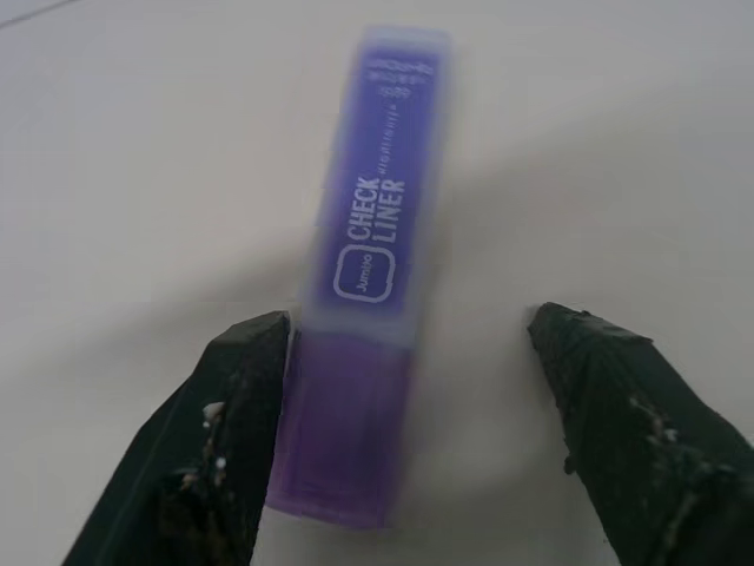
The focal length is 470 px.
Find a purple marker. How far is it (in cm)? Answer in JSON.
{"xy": [336, 466], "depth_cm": 9.6}
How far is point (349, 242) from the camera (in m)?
0.108
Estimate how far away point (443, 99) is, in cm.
12.4
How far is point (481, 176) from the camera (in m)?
0.120
